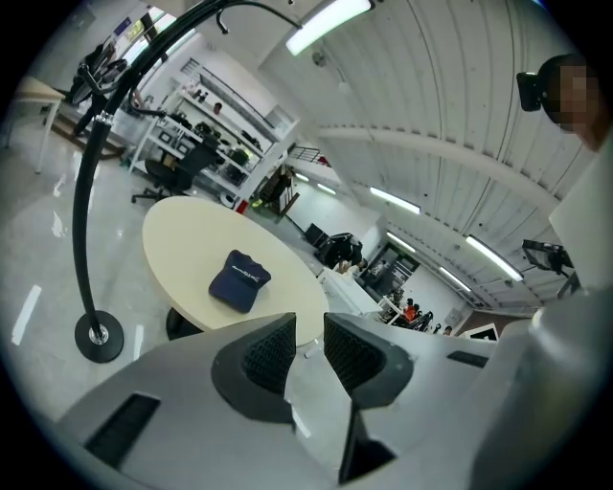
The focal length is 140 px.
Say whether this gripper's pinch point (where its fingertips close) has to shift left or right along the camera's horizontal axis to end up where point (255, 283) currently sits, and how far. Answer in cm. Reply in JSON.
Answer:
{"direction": "left", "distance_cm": 16.7}

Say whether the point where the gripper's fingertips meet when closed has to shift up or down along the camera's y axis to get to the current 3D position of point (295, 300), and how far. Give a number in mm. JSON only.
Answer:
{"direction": "down", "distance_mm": 193}

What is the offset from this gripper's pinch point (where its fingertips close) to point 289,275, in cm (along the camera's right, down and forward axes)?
(-11.2, 12.3, 65.2)

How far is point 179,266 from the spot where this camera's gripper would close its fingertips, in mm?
401

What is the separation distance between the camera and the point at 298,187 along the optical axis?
20.384ft

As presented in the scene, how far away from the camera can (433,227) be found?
2.80 metres

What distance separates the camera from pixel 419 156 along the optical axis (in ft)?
5.63

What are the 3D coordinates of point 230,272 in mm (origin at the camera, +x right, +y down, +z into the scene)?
(-227, 86, 383)

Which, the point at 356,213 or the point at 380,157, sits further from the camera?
the point at 356,213

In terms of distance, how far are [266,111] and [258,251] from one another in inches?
343.92

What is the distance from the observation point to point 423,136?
132.9 centimetres

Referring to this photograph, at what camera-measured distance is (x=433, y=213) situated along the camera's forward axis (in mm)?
2583

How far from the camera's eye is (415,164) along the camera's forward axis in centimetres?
192.0

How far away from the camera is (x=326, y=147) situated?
10.840 feet

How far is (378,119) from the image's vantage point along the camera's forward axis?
164.7 centimetres

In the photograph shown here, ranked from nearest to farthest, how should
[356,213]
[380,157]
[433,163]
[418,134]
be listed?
[418,134] < [433,163] < [380,157] < [356,213]

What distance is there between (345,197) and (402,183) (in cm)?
261.1

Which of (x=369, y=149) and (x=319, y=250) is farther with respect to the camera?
(x=319, y=250)

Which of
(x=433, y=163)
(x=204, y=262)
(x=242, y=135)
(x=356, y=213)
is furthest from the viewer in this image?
(x=356, y=213)

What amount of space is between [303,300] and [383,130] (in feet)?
8.38

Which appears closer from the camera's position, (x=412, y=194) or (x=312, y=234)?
(x=412, y=194)

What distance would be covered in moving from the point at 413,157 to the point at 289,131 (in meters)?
2.44

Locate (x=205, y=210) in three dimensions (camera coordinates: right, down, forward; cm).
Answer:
(-56.0, -17.5, 67.6)

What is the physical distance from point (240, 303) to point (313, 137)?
3791 millimetres

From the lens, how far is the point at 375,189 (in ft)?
9.57

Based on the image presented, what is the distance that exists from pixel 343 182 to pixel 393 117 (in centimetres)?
285.8

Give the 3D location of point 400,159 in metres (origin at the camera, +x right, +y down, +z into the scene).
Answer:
(1.607, -1.462, 2.090)
